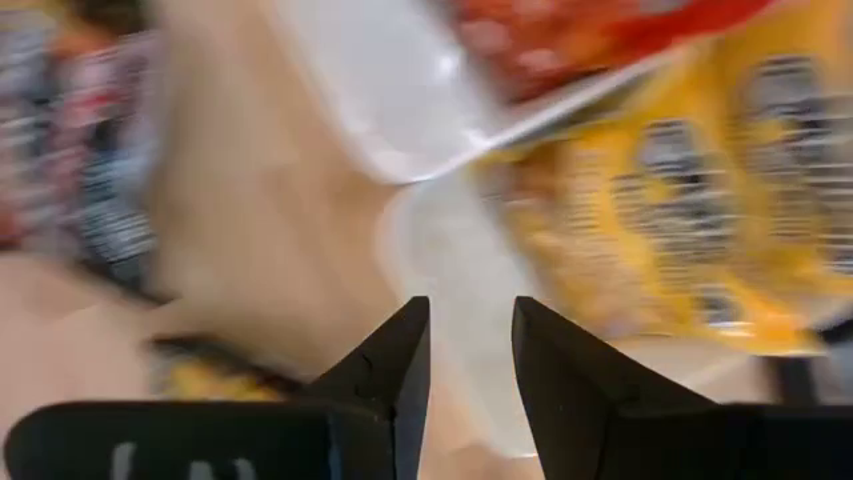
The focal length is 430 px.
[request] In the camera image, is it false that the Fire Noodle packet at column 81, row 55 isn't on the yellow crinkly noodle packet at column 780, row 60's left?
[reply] yes
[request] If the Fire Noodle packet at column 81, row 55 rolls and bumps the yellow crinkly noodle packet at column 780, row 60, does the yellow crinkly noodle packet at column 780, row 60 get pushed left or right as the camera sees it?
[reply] right
